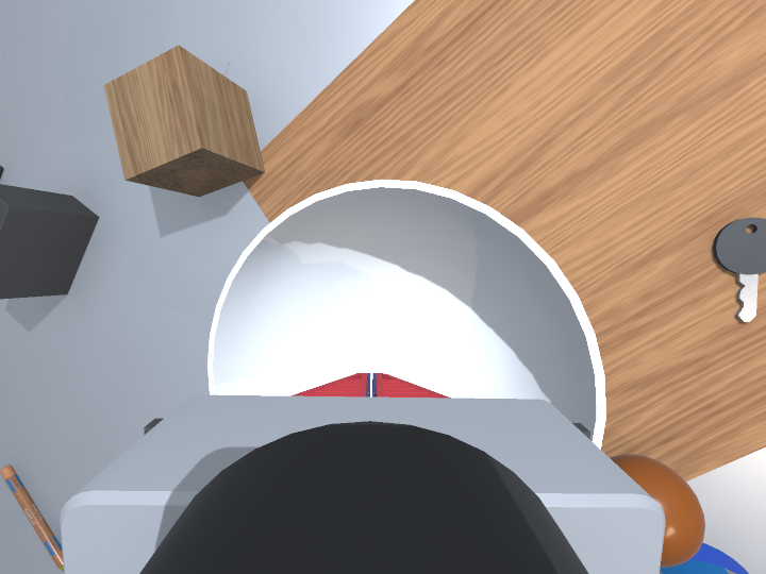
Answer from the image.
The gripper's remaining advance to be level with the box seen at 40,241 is 11.7 cm.
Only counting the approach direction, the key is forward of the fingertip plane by 1.5 cm.
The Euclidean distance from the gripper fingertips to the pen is 36.2 cm.
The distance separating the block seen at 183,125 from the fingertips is 15.7 cm.
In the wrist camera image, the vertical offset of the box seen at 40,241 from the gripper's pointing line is 5.5 cm up.
